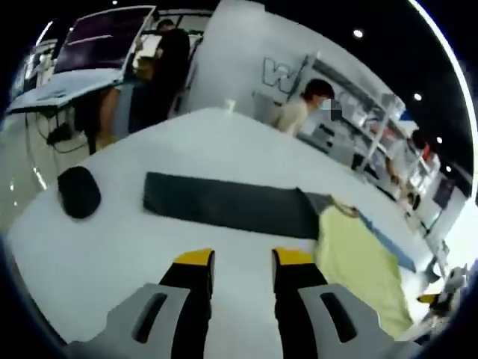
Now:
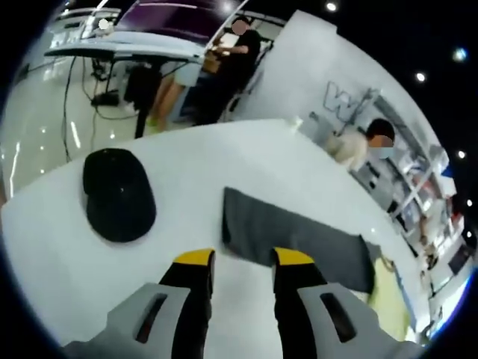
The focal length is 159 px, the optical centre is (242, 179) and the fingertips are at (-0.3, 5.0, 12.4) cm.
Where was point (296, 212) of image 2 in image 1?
[216, 179]
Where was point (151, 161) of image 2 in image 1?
[98, 170]
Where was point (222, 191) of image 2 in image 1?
[145, 175]
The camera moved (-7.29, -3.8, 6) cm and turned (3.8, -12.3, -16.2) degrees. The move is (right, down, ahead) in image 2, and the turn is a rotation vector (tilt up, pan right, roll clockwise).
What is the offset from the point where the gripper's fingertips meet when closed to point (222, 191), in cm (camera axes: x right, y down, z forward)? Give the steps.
Match in image 1: (145, 175)
Lens distortion: too large to triangulate
Depth ≈ 19.7 cm
Right of the camera = (x - centre x) * depth / focal length = (222 - 242) * 19.7 / 159 = -2.5 cm
Down from the camera = (y - centre y) * depth / focal length = (191 - 179) * 19.7 / 159 = 1.5 cm
From the fingertips = (right, down, depth) - fingertips = (-2.5, 1.5, 19.7) - (-0.3, 5.0, 12.4) = (-2.2, -3.5, 7.3) cm
Between the fingers? no
